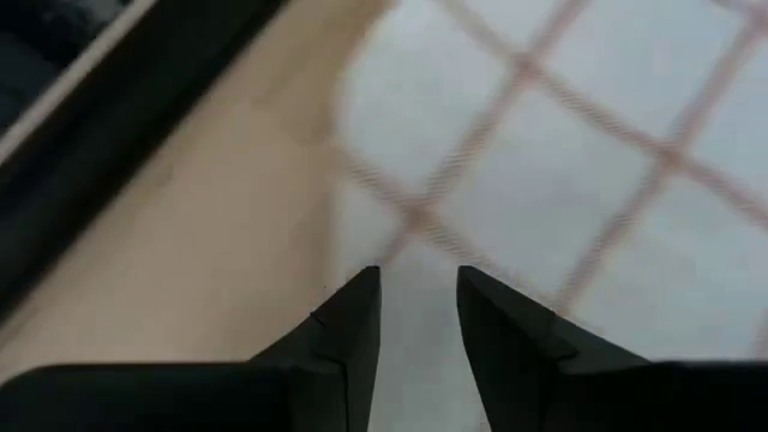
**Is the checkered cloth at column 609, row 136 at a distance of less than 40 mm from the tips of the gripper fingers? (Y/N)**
N

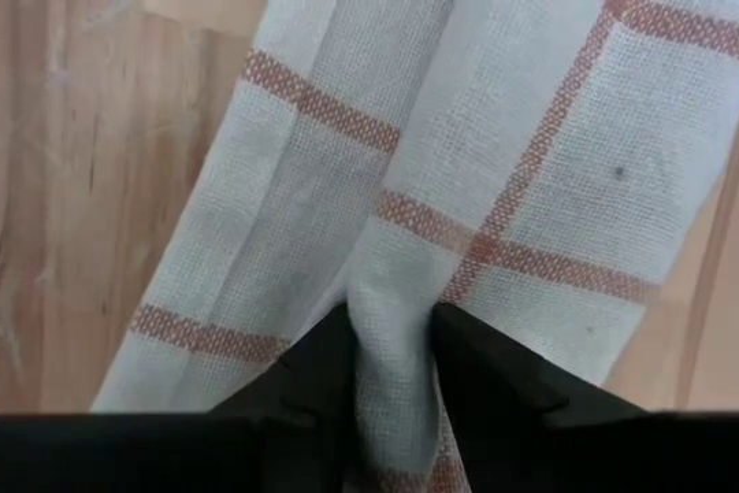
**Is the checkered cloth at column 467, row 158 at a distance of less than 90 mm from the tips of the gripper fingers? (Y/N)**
Y

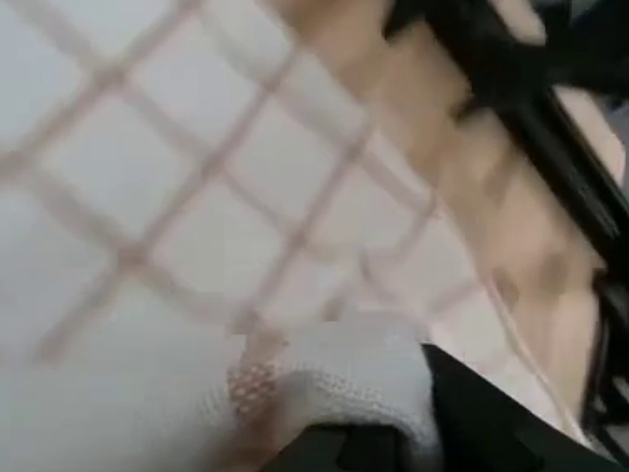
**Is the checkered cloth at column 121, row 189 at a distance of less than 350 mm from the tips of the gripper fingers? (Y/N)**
Y

